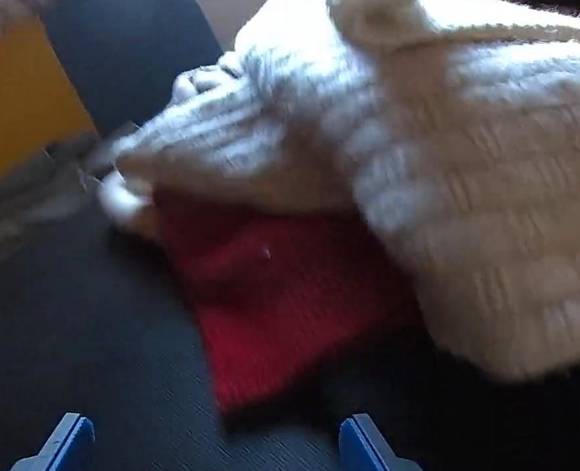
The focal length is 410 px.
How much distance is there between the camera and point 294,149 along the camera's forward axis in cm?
22.4

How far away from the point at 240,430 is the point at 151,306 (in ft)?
0.487

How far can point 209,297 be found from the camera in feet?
0.845

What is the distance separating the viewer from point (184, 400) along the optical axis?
0.231m

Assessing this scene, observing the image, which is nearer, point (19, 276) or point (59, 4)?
point (19, 276)

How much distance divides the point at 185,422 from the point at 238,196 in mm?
143

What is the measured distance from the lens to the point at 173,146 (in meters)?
0.272

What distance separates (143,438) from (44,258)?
0.347 meters

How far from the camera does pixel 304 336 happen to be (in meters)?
0.202

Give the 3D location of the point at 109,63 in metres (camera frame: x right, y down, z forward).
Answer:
(-0.425, -0.450, 0.886)

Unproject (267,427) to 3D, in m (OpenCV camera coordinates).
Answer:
(-0.010, 0.103, 0.202)

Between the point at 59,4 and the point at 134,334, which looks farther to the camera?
the point at 59,4

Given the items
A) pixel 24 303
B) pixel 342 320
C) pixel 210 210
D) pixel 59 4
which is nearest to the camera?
pixel 342 320

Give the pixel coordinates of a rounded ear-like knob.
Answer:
(375, 2)

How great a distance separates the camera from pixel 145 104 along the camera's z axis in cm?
93.8

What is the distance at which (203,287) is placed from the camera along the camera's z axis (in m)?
0.260

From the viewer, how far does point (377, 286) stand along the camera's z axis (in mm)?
197

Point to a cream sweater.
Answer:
(514, 188)

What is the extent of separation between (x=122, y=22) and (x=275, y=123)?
2.945ft

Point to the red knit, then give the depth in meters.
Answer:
[269, 301], 0.225 meters
